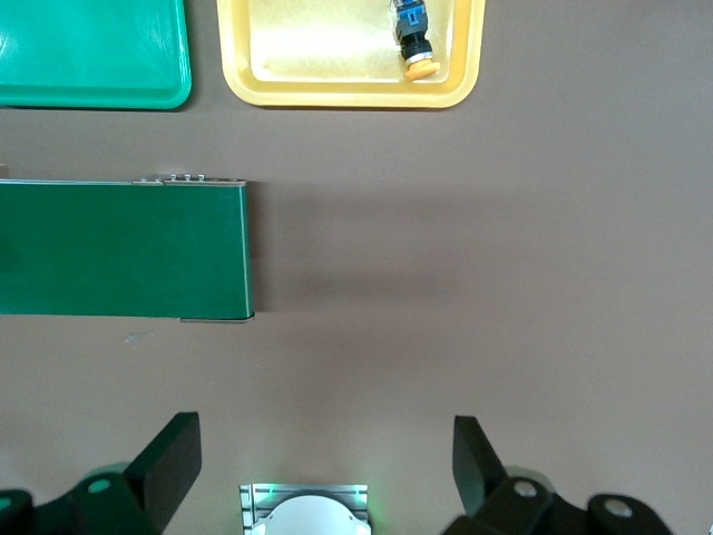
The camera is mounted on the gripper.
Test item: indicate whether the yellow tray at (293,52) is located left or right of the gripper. left
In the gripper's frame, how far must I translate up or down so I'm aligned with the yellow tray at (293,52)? up 0.256 m
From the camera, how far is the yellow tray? 0.460 m
